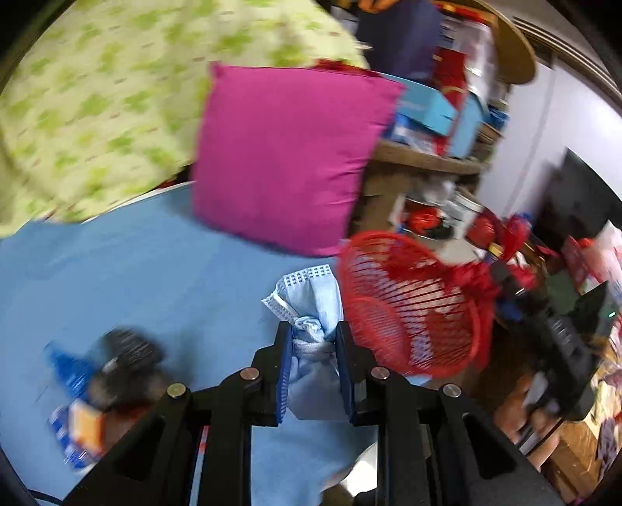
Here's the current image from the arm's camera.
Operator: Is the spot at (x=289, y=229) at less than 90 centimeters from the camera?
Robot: Yes
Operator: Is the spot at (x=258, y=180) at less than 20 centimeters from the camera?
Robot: No
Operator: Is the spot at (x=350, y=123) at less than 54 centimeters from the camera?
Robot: Yes
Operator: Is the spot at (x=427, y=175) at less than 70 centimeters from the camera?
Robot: No
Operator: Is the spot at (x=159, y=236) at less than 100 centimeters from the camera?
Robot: Yes
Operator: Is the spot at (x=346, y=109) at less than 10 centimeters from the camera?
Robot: No
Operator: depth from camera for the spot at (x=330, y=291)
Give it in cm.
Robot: It's about 12.4 centimeters away.
